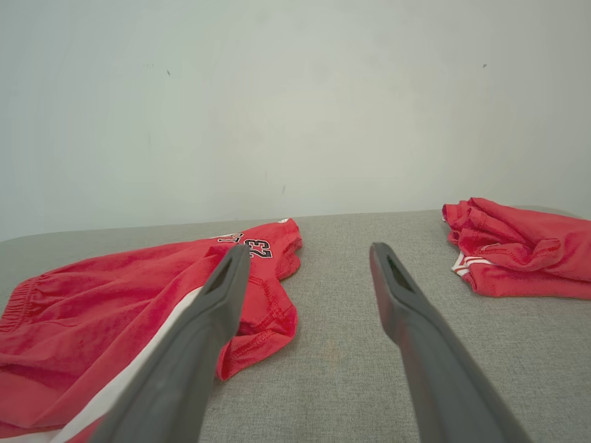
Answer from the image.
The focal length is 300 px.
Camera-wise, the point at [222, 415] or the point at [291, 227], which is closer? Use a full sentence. Between the point at [291, 227] and the point at [222, 415], the nearer to the camera turns out to be the point at [222, 415].
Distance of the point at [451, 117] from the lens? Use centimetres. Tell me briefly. Measured from the camera, the point at [451, 117] is 55.6cm away.
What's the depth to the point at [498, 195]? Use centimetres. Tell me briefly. The depth of the point at [498, 195] is 59.0cm.
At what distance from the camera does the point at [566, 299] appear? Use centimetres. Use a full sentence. The z-distance from the camera to the point at [566, 299] is 24.5cm.
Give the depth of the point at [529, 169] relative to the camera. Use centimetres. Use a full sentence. From where the picture was taken, the point at [529, 169] is about 56.2cm away.
